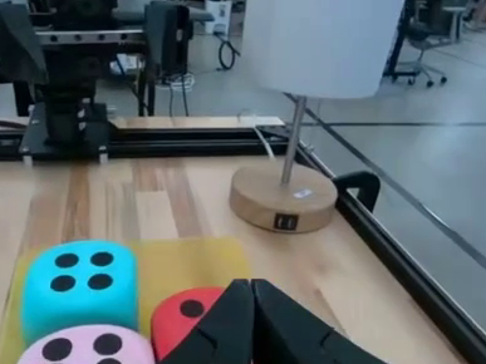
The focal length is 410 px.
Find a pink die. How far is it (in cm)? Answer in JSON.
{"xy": [87, 350], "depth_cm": 24.2}
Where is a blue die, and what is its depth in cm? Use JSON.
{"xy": [81, 285], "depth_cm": 28.5}
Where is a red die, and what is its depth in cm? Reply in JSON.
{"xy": [178, 313], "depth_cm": 27.3}
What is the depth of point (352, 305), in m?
0.410
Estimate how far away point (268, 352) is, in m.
0.082
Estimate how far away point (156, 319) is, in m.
0.276
